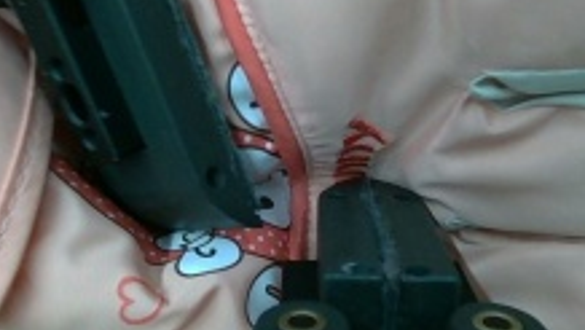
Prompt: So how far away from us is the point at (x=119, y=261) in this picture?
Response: Roughly 10.3 centimeters.

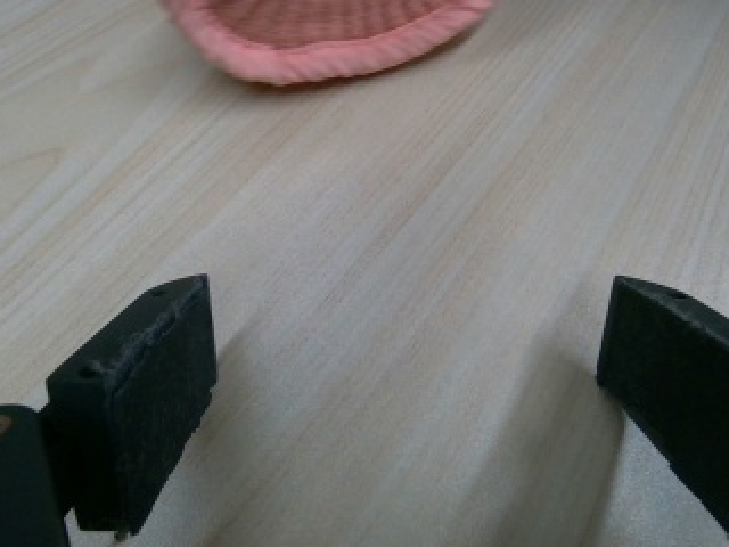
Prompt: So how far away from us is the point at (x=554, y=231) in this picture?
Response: Roughly 12.1 centimeters.

